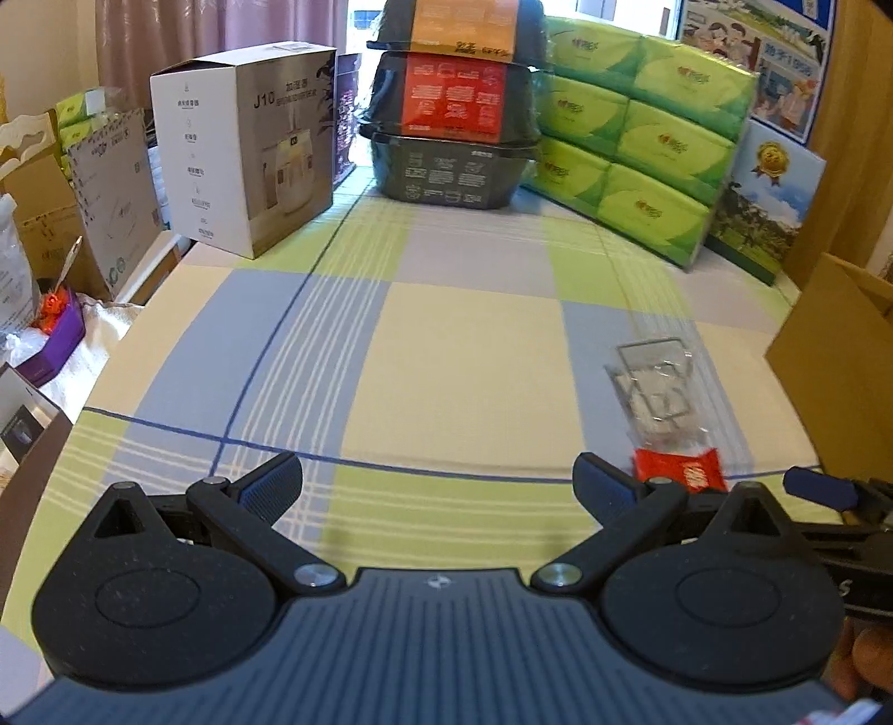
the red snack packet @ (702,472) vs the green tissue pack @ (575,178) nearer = the red snack packet
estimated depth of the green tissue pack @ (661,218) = 409 mm
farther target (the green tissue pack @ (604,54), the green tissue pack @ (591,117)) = the green tissue pack @ (591,117)
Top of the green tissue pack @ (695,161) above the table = 156 mm
